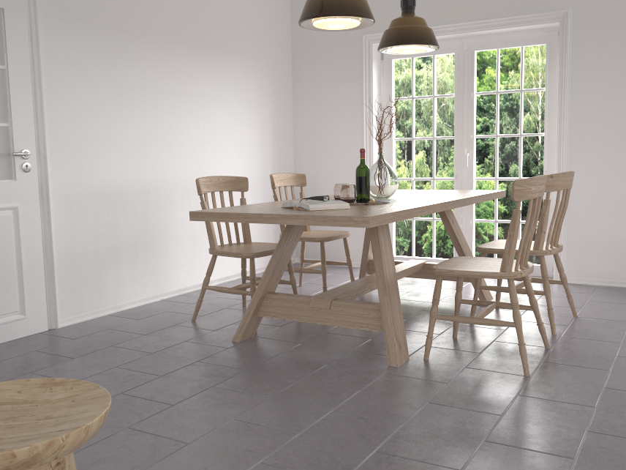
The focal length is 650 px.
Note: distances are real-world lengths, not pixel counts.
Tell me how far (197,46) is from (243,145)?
3.04 ft

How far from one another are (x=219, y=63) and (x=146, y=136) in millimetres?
1028

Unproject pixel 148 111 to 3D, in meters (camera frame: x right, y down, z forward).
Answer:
(-1.15, -0.86, 4.57)

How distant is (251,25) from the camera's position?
18.2 ft

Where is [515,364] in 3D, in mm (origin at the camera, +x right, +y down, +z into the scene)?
(969, 622, 3096)

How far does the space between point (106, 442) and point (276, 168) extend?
3.90 meters

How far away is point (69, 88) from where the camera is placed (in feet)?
13.1

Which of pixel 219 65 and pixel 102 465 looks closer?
pixel 102 465

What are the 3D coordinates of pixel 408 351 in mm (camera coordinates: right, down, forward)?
(493, 603, 3344)

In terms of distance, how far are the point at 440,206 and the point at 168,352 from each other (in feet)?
5.42

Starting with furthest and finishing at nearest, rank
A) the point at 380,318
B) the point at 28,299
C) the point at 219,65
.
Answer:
the point at 219,65, the point at 28,299, the point at 380,318

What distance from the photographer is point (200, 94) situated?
5031 mm

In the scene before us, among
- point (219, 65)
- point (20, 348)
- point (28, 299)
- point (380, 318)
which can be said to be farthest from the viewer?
point (219, 65)

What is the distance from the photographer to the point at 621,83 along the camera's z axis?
4.72m

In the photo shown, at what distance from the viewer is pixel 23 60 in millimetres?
3722

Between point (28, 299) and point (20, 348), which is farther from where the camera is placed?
point (28, 299)

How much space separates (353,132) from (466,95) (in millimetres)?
1045

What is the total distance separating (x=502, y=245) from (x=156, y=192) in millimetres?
2416

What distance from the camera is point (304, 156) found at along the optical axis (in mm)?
6157

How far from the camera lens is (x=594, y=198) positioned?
16.1 feet

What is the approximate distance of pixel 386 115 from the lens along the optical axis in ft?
19.4

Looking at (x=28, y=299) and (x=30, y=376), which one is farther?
(x=28, y=299)

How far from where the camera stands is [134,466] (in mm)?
2144
